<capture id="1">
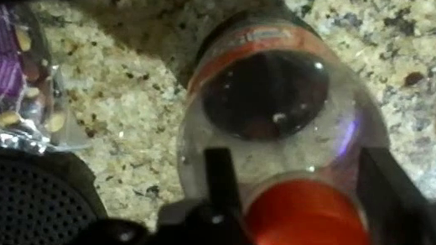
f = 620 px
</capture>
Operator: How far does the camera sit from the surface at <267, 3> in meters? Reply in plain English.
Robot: About 0.342 meters from the camera.
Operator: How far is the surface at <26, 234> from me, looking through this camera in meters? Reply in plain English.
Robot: About 0.343 meters from the camera.
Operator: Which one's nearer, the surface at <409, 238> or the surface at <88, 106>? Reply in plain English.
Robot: The surface at <409, 238>.
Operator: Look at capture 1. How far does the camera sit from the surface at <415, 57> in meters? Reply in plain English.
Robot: Approximately 0.350 meters.
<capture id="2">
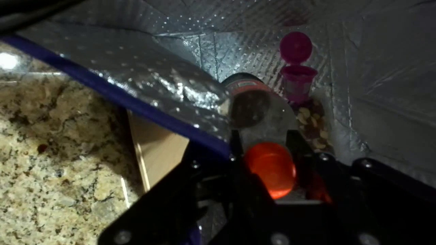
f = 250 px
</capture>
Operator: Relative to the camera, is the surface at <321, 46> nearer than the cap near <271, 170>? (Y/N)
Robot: N
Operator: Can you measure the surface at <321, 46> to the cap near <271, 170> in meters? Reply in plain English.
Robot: roughly 0.342 meters
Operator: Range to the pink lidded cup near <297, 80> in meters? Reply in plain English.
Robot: 0.388 meters or so.
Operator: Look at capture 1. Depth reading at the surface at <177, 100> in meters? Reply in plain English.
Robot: I'd estimate 0.356 meters.
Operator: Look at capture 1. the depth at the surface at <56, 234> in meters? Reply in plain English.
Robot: Depth: 0.343 meters.
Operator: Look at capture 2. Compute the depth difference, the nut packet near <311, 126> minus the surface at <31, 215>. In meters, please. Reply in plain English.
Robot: The nut packet near <311, 126> sits 0.142 meters further back.
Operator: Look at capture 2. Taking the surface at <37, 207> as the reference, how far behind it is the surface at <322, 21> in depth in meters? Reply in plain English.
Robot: Looks like 0.152 meters.
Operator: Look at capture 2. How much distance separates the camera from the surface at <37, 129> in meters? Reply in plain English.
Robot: I'd estimate 0.233 meters.
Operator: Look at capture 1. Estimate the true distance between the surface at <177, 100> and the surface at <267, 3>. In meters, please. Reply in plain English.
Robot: About 0.075 meters, straight-line.
